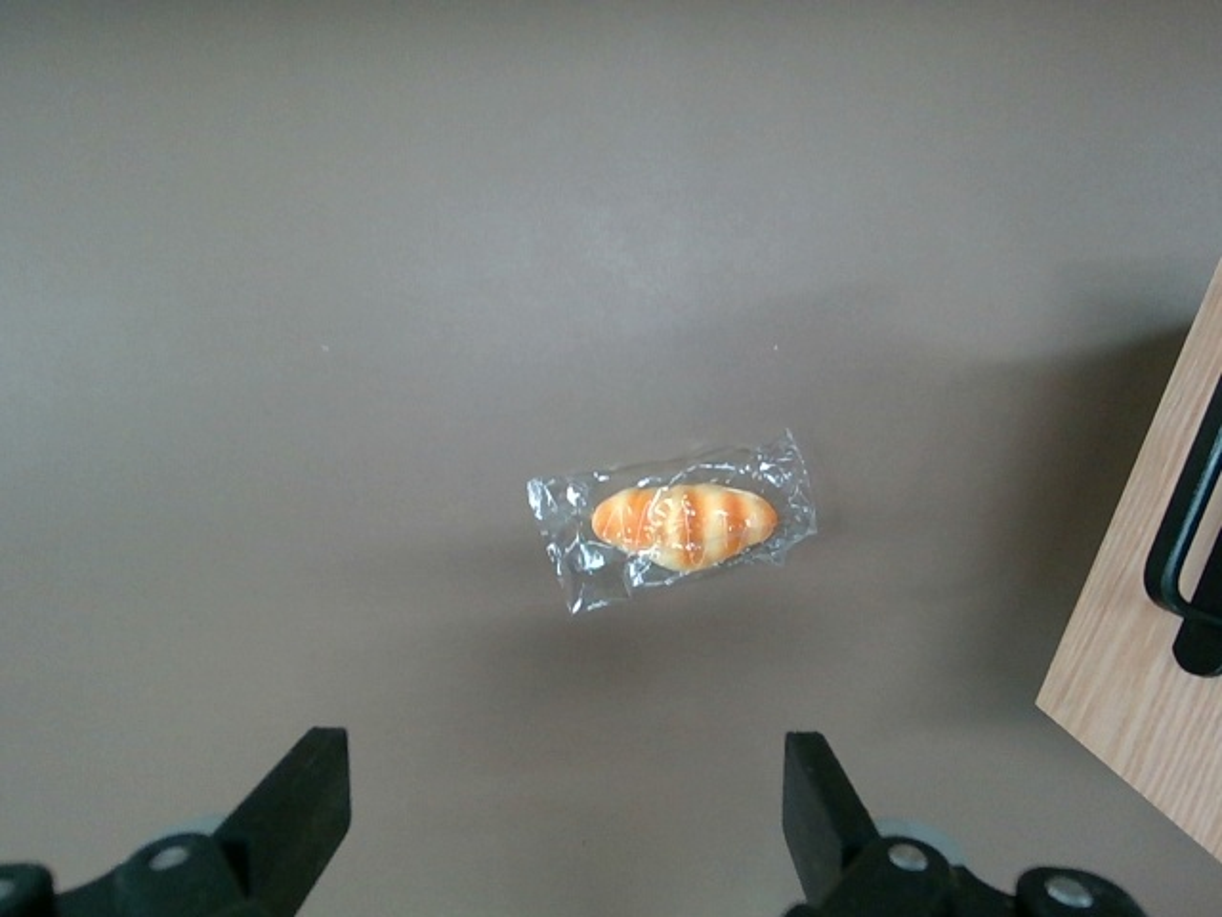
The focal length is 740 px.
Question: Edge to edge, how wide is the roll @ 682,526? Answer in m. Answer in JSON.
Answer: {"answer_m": 0.061}

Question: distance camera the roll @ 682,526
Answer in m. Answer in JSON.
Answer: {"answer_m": 0.518}

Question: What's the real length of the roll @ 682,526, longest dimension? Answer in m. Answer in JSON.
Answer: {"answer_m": 0.131}

